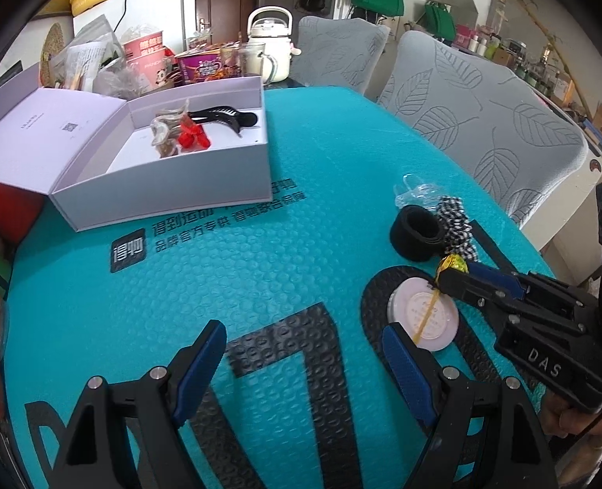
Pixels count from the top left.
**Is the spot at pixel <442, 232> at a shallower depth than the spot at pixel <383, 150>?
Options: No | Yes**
Yes

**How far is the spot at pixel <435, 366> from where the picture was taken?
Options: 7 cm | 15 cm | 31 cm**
7 cm

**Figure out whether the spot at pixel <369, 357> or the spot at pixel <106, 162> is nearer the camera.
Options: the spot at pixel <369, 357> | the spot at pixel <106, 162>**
the spot at pixel <369, 357>

